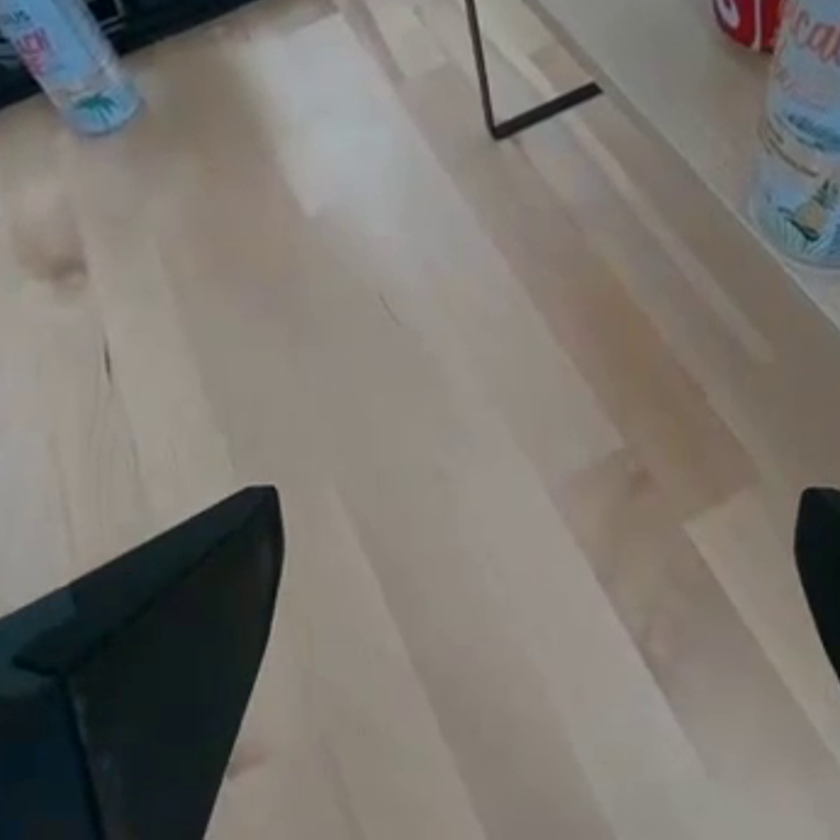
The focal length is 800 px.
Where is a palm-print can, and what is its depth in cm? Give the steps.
Location: (74, 49)
Edge pixels: (21, 57), (87, 7)
Size in the image = √((87 - 21)² + (57 - 7)²) = 83 px
Actual size ≈ 5.4 cm
Depth = focal length × actual size / size in the image = 800 × 5.4 / 83 = 52.0 cm
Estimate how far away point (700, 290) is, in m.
0.436
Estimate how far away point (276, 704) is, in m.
0.362
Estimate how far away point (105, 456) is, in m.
0.442
